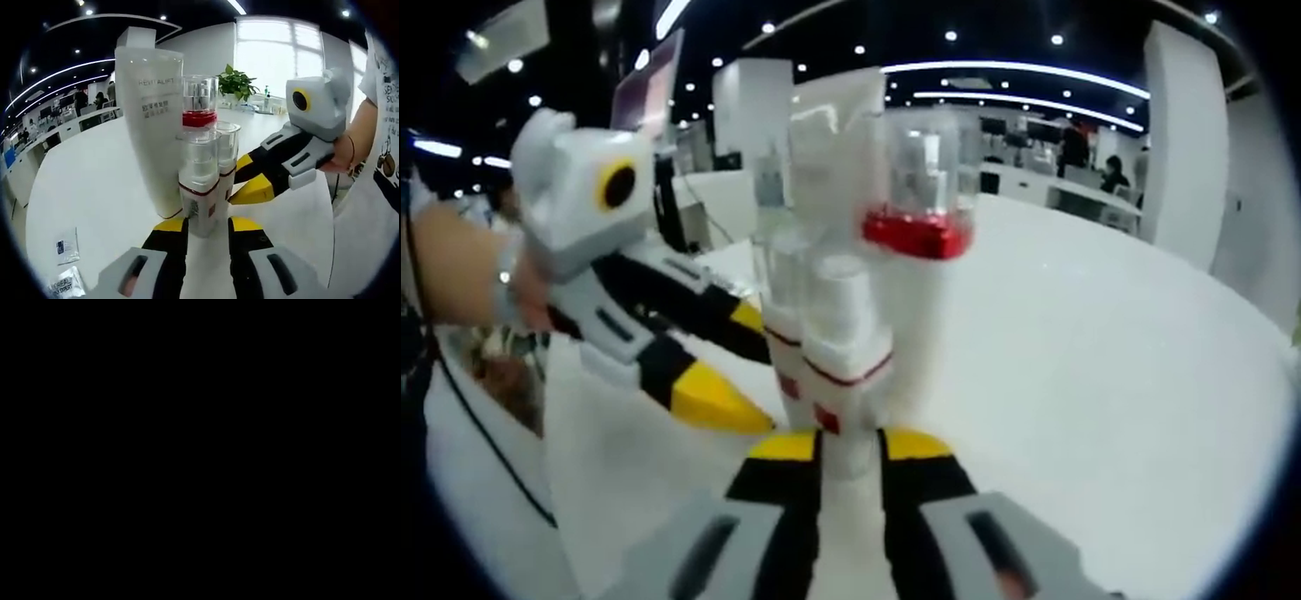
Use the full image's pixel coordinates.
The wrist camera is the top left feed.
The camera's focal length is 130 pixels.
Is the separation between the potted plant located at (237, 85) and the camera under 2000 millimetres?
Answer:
yes
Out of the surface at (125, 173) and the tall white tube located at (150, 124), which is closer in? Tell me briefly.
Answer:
Closer: the tall white tube located at (150, 124)
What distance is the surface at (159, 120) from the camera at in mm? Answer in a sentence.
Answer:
The depth is 86 millimetres.
